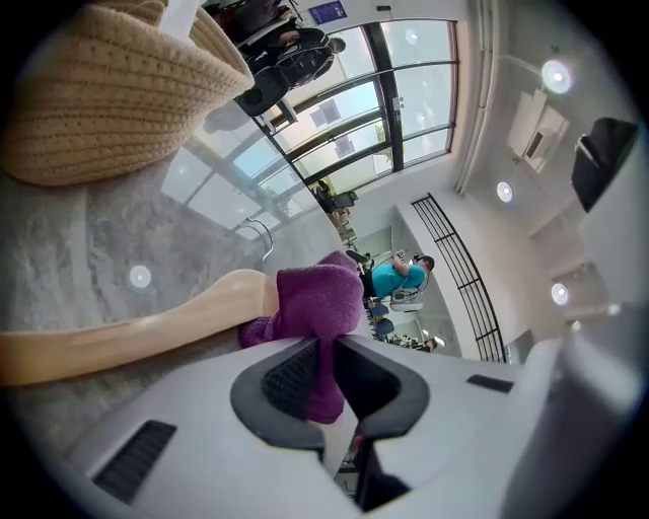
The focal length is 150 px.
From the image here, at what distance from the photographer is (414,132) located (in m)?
2.86

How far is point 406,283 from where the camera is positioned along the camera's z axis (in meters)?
1.70

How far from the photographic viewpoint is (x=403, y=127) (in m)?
2.73

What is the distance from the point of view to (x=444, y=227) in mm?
4055

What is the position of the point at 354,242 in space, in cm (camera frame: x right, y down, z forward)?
(125.5, -69.8, 601.8)

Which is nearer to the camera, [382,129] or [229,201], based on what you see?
[229,201]

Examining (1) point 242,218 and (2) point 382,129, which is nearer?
(1) point 242,218

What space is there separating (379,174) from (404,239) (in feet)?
8.57

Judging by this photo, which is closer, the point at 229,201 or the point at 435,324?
the point at 229,201

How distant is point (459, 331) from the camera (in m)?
3.10

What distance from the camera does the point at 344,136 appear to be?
280.9cm

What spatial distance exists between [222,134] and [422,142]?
511.4 centimetres

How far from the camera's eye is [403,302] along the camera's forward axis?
1.78 metres

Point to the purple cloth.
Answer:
(319, 305)

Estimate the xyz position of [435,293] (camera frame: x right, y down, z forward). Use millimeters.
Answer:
(3351, 991, 3925)

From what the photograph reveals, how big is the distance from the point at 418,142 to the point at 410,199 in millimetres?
1850

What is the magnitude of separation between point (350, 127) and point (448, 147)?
3.34 m

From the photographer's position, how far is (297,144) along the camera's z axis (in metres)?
2.78
